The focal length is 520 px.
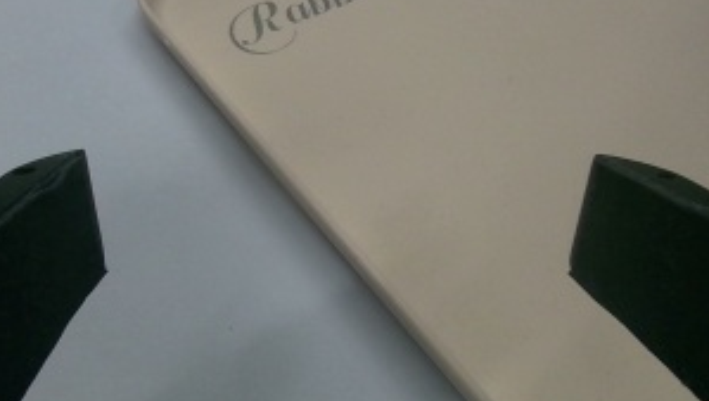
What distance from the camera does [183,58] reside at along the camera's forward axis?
0.193 metres

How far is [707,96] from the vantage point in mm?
242

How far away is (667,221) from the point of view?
0.082 meters

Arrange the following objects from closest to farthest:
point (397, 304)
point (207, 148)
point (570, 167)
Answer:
point (397, 304) → point (207, 148) → point (570, 167)

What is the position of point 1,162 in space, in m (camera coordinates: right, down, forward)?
(-0.119, -0.013, 0.161)

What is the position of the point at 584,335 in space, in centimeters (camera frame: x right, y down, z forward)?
(6.9, 4.1, 16.4)

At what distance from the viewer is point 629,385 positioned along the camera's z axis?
0.518 feet

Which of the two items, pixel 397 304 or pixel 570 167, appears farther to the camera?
pixel 570 167

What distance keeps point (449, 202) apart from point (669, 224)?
0.102 metres

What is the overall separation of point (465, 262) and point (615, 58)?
0.468 ft

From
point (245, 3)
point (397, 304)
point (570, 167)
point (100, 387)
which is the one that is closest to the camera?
point (100, 387)

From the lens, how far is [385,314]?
158 millimetres

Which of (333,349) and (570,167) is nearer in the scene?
(333,349)

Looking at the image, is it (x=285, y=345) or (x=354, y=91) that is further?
(x=354, y=91)

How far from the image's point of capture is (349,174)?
0.182 m

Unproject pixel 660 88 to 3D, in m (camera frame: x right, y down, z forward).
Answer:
(0.134, -0.049, 0.239)

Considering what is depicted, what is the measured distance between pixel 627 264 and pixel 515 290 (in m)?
0.080

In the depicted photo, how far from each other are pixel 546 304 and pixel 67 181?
142mm

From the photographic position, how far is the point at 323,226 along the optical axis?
0.164m

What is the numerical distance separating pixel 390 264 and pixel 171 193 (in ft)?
0.247

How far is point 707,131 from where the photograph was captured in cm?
22.8

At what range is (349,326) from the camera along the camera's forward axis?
153 millimetres

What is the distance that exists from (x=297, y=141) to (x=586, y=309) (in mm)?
109
